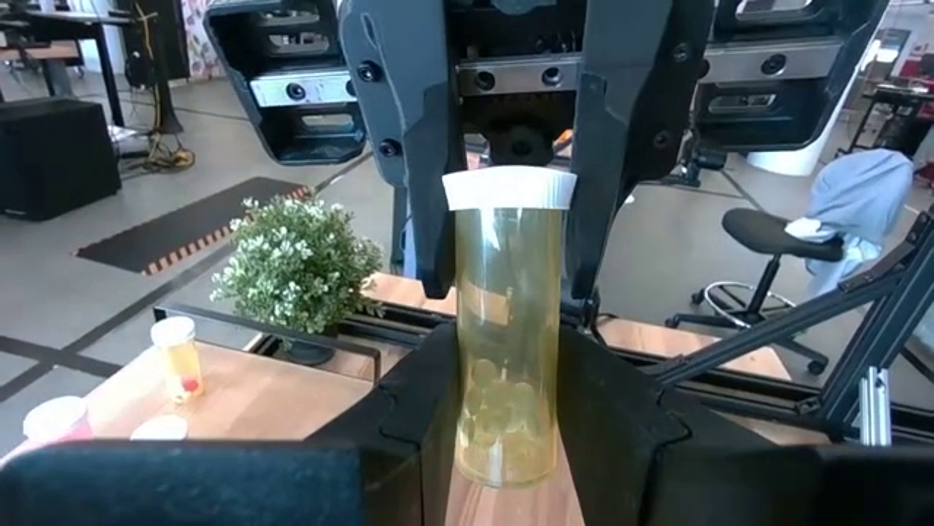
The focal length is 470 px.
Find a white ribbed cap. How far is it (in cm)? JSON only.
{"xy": [498, 187], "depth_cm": 9.6}
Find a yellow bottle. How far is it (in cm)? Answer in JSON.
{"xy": [172, 330], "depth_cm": 33.5}
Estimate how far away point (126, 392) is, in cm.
35.4
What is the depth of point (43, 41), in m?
2.980
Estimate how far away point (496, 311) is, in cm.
9.8
